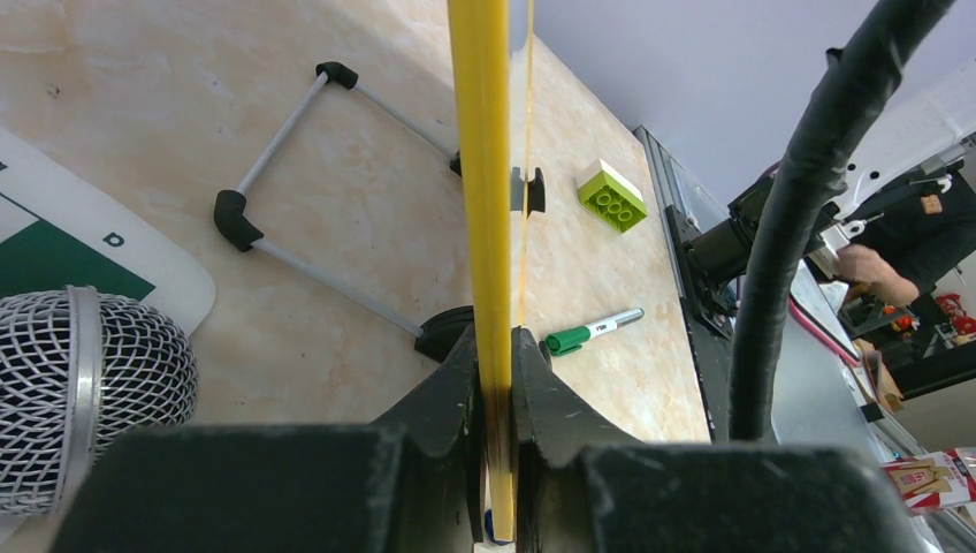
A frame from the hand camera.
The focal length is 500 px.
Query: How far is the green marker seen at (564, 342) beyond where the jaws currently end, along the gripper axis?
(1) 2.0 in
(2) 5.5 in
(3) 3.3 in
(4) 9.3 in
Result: (3) 3.3 in
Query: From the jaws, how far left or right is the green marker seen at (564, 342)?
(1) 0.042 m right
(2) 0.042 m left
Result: (1) 0.042 m right
